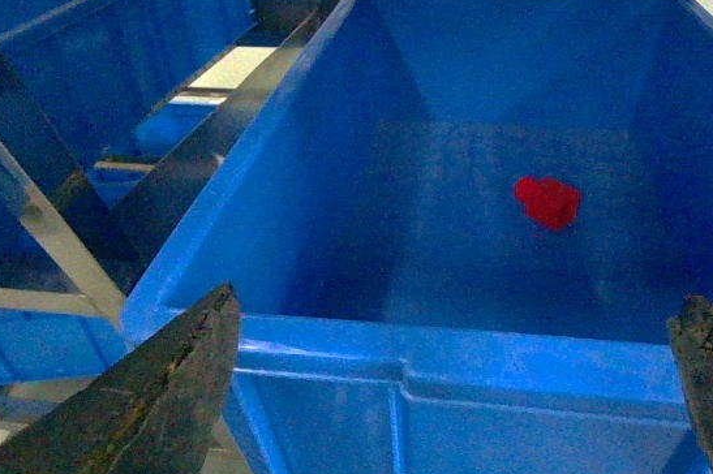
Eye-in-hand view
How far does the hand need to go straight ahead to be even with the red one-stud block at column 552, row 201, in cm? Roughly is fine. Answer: 33
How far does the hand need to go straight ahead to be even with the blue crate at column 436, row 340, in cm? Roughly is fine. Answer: 6
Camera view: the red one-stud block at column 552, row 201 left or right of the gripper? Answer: right
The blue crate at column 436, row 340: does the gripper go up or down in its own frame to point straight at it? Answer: down
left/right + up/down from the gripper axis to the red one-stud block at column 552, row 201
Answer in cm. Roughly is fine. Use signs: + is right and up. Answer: [12, -19]
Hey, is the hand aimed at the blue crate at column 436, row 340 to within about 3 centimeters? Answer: No
